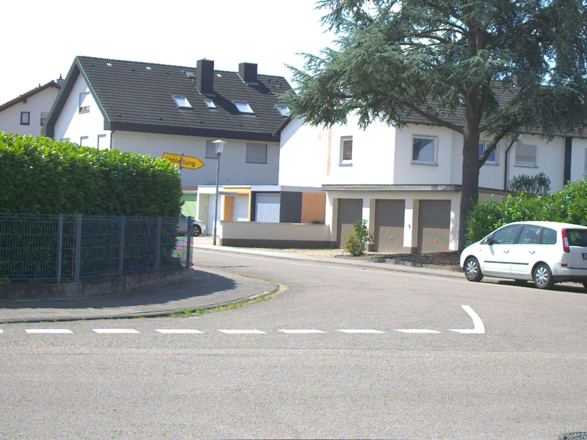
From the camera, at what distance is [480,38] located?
41.5m

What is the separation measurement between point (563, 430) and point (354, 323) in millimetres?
8072

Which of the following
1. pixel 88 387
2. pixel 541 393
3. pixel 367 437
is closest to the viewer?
pixel 367 437

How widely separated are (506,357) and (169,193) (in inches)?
471

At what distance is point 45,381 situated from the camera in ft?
31.5

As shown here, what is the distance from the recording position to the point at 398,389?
10.1m

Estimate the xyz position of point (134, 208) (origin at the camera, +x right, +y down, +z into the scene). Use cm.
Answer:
(-283, -20, 2239)

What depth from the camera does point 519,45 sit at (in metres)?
39.3

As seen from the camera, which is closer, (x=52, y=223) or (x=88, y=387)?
(x=88, y=387)

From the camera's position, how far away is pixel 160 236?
23.7m

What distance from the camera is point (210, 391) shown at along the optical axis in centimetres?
948

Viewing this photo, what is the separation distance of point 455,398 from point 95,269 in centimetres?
1252

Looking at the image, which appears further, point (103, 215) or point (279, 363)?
point (103, 215)

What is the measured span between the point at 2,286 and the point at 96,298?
63.1 inches

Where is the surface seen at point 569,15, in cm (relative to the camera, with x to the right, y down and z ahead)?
(868, -639, 3946)

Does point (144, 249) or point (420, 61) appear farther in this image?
point (420, 61)

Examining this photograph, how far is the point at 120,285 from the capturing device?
21043mm

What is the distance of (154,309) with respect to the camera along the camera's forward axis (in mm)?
18582

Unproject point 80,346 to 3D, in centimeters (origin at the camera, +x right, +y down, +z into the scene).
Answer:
(-213, 126, 1261)

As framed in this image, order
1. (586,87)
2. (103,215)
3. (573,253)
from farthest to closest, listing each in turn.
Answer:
(586,87) → (573,253) → (103,215)

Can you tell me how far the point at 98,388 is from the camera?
30.9ft

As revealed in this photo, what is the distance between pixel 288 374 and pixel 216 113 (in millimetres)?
68585

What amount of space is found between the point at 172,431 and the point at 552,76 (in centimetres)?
3344
